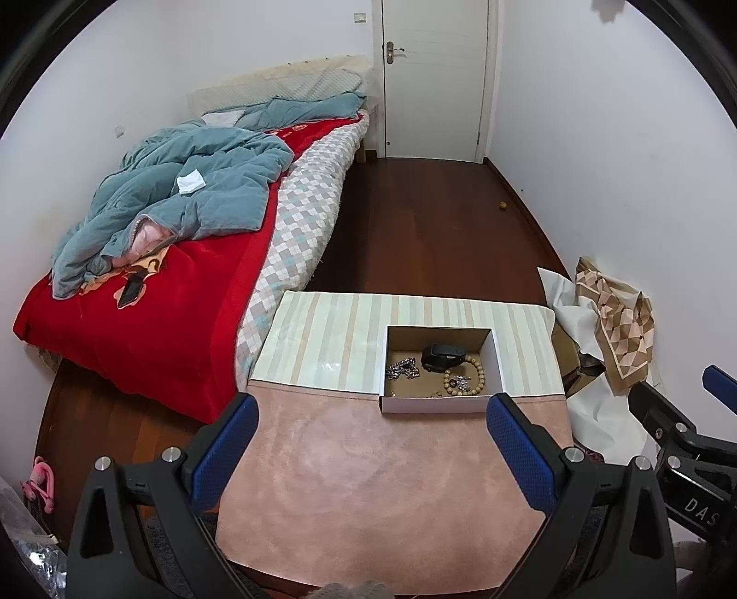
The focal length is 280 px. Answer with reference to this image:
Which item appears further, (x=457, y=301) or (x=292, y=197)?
(x=292, y=197)

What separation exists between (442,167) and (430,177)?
26.8 cm

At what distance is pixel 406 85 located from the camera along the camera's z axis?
166.4 centimetres

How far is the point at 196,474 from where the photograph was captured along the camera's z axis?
0.061m

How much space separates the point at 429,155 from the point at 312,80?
119.1cm

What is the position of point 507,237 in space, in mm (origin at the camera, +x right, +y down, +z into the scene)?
(795, -433, 1457)

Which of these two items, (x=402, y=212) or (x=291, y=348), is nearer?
(x=291, y=348)

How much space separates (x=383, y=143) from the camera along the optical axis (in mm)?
2108

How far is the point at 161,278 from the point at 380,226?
118.9 centimetres

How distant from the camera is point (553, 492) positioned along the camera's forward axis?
2.24 inches

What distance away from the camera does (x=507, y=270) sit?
50.68 inches

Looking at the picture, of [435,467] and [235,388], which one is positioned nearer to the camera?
[435,467]

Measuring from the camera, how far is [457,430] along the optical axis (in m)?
0.406

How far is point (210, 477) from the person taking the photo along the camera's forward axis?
6.7 cm

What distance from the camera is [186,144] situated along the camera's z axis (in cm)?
76.6

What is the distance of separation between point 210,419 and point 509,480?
0.649 m

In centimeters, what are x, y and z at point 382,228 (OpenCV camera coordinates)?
(6.4, -46.7, 151.1)
